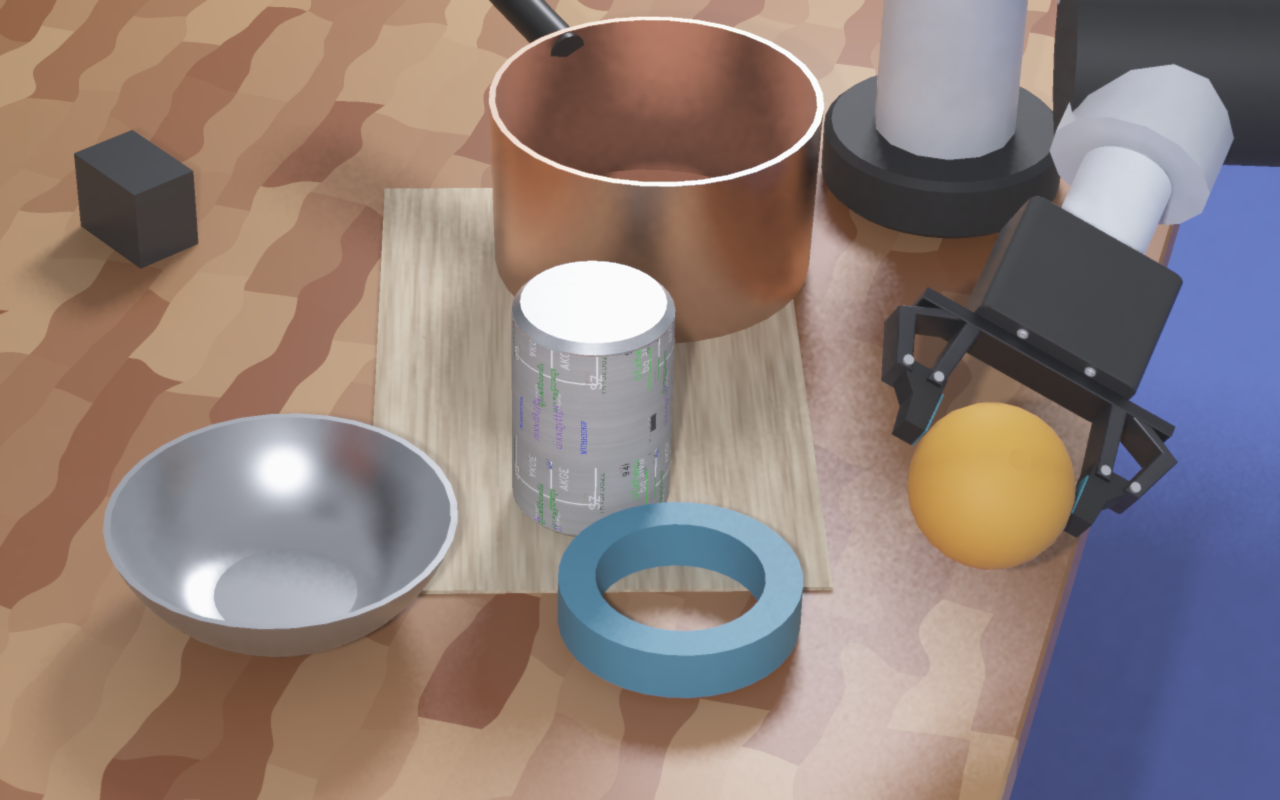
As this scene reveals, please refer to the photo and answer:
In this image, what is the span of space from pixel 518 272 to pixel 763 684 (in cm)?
31.8

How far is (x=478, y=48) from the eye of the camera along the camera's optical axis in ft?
6.133

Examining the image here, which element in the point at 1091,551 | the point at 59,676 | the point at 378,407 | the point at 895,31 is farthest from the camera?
the point at 1091,551

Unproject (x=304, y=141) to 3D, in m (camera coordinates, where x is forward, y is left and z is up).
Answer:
(1.780, 0.185, 0.143)

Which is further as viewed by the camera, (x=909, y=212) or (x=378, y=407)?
(x=909, y=212)

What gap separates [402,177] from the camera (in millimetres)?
1752

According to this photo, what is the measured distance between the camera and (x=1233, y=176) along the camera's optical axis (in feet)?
10.999

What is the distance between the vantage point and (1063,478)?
4.465ft

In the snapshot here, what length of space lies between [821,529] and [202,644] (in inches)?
11.50

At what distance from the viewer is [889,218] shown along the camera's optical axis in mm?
1710

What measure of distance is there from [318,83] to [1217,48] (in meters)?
0.586

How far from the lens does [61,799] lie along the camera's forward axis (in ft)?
4.410

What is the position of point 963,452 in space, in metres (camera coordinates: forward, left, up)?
(1.353, -0.136, -0.022)

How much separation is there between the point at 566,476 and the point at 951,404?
0.225 metres

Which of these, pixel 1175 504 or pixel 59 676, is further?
pixel 1175 504

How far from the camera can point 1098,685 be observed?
2.684 m

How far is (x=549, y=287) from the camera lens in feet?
4.802
